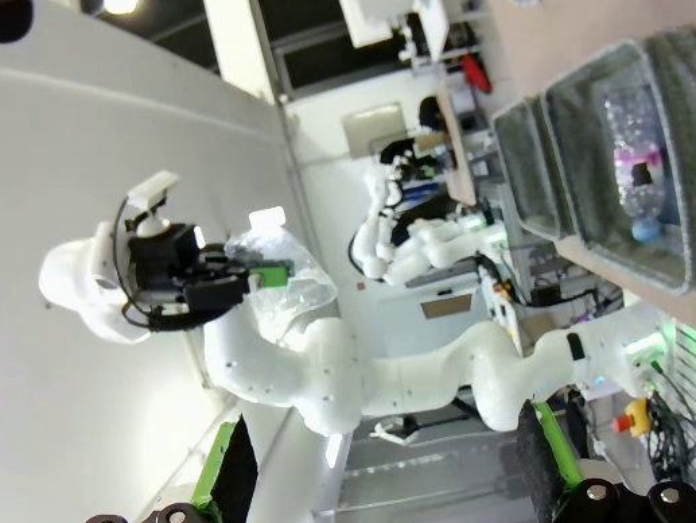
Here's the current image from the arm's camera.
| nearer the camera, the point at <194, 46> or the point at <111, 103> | point at <111, 103> |
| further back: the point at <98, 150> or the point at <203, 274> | point at <98, 150> |
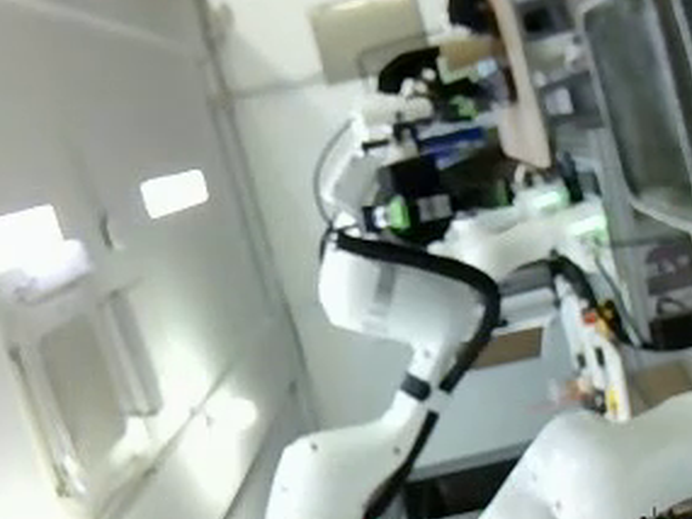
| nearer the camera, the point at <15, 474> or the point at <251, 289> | point at <15, 474> |
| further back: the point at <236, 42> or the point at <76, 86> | point at <236, 42> |
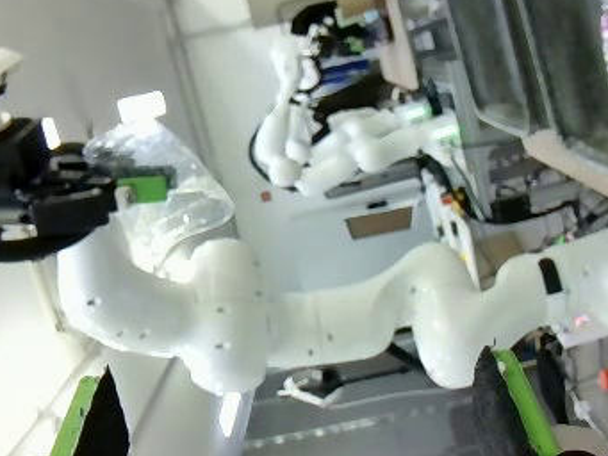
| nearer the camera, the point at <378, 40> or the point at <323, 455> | point at <378, 40> |
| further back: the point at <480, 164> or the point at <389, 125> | point at <389, 125> |
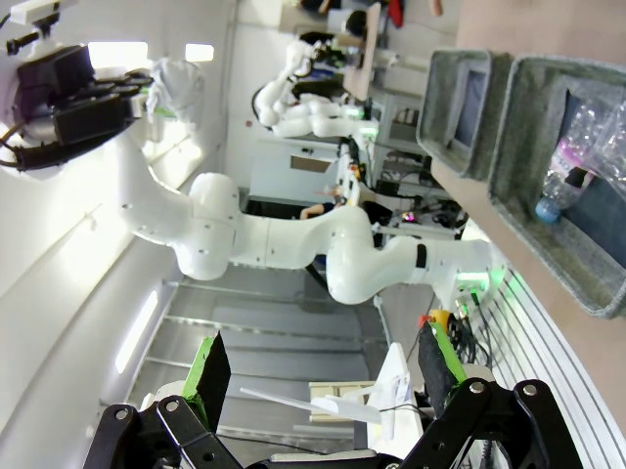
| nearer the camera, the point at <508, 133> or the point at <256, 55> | point at <508, 133> |
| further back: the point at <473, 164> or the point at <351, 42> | point at <351, 42> |
